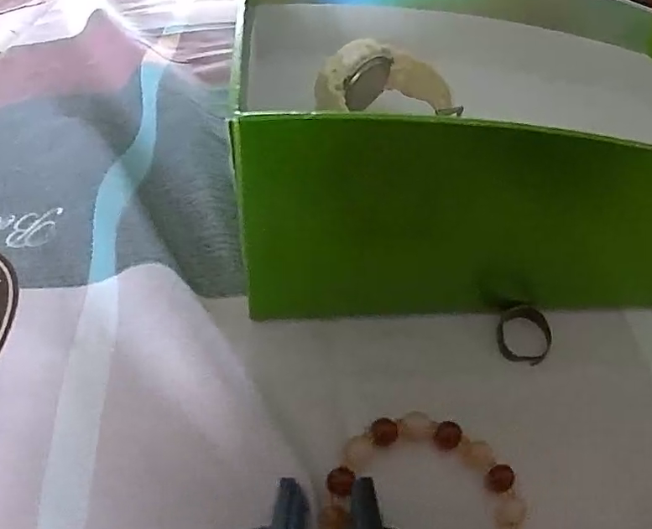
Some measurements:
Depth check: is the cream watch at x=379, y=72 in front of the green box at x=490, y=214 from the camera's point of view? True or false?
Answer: false
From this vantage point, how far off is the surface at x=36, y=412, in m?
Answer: about 0.135 m
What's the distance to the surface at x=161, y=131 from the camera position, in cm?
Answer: about 23.9 cm
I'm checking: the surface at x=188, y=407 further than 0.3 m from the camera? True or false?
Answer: false
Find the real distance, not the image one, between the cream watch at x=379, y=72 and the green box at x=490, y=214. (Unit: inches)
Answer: about 5.0 in
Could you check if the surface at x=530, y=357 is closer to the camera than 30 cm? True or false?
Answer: true
